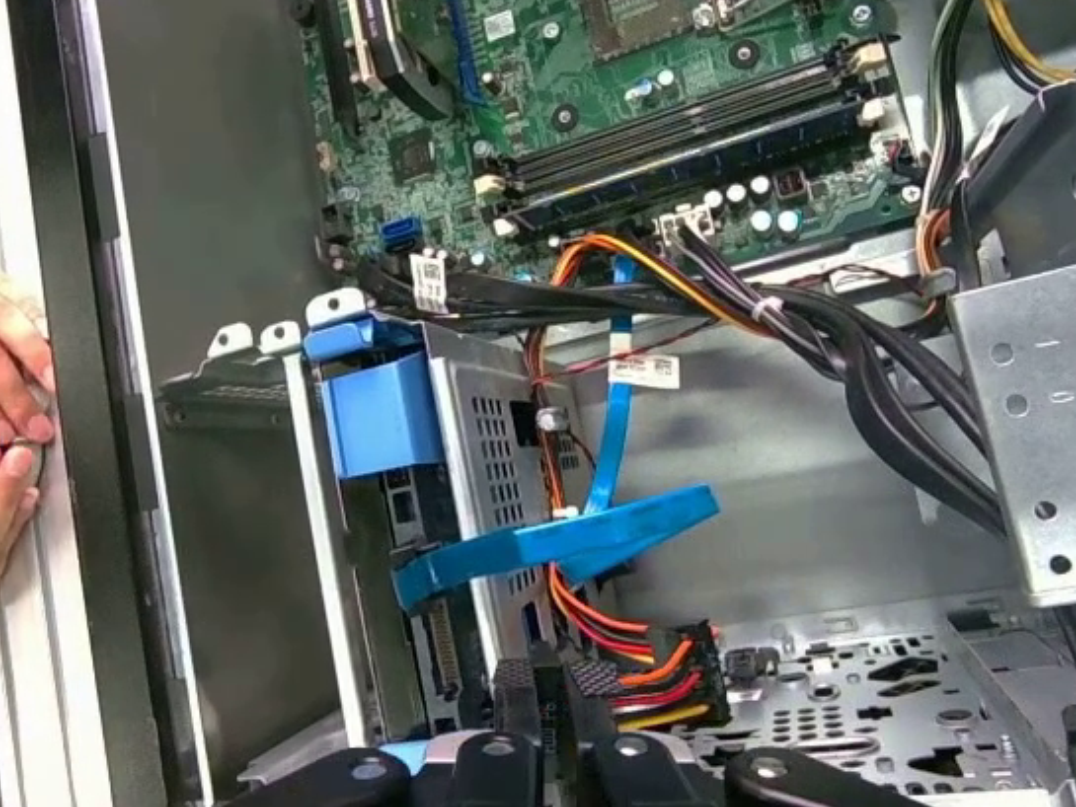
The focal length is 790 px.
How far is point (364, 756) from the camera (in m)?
0.11
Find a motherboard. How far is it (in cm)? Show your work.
Position in the image: (534, 79)
Edges: (310, 94), (895, 94)
Span in pixels = 895 − 310 = 585 px
Physical span ≈ 25.8 cm
Depth = focal length × physical span / span in pixels = 790 × 25.8 / 585 = 34.8 cm
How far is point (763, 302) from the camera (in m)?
0.25
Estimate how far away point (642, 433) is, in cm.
33.5
